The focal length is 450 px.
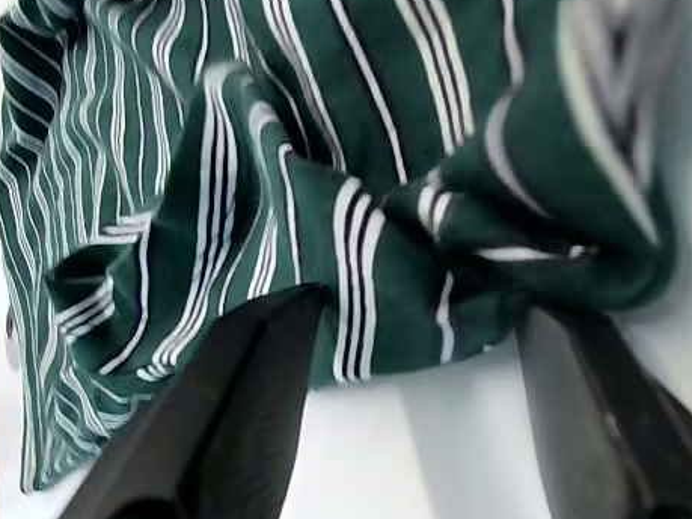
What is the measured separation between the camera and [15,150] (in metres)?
0.316

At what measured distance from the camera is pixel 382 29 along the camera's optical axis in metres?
0.098

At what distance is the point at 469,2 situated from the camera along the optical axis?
0.280ft

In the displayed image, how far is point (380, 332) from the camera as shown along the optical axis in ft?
0.310

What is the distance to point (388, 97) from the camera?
0.330ft

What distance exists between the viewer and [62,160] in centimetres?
27.9

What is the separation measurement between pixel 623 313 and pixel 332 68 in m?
0.083

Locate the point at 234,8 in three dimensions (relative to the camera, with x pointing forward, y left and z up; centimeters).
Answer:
(14.2, 3.4, 7.7)

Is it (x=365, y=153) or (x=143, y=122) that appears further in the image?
(x=143, y=122)

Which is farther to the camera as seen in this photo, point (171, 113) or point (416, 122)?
point (171, 113)

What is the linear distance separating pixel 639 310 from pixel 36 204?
33.7cm

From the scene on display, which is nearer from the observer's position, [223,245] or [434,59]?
[434,59]

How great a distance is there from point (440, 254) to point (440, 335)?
16 mm

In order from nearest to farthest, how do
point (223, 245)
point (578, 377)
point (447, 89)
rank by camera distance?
point (578, 377)
point (447, 89)
point (223, 245)

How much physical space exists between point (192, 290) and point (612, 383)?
5.22 inches

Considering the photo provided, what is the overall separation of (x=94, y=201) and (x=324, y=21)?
18.0cm

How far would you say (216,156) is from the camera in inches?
5.40

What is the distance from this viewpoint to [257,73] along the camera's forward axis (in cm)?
13.0

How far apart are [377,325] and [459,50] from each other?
5.8 cm

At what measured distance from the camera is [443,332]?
86mm

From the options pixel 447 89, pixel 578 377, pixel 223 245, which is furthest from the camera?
pixel 223 245

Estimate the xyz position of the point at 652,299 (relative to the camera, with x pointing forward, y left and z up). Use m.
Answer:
(0.066, -0.047, -0.006)

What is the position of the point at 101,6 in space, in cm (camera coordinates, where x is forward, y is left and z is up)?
(21.5, 10.8, 11.3)
